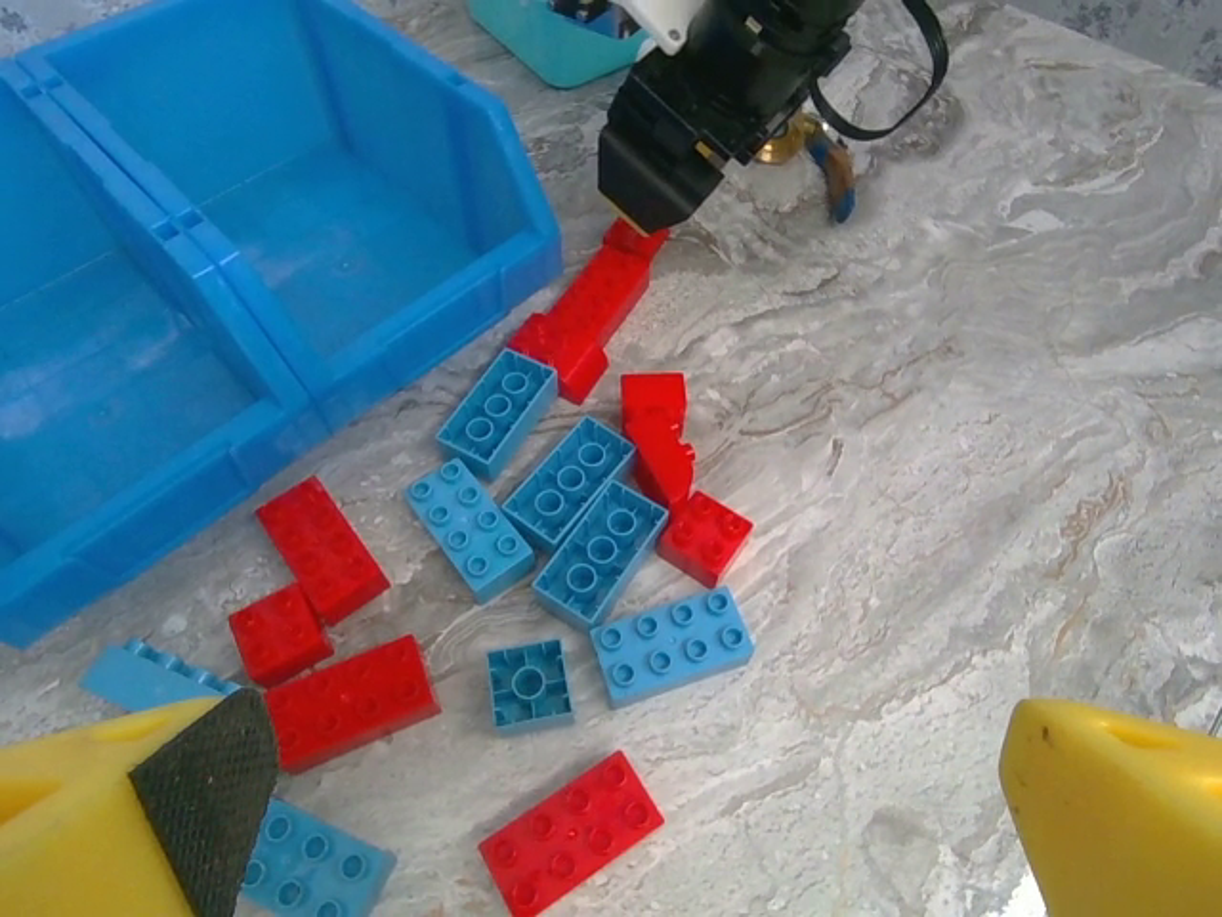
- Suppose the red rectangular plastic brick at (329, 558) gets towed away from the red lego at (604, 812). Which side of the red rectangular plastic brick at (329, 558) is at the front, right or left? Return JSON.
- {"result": "left"}
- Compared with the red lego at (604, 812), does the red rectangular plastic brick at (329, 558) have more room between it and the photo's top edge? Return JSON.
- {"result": "no"}
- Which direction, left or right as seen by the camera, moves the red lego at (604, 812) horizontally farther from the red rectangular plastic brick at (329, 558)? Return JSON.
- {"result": "right"}
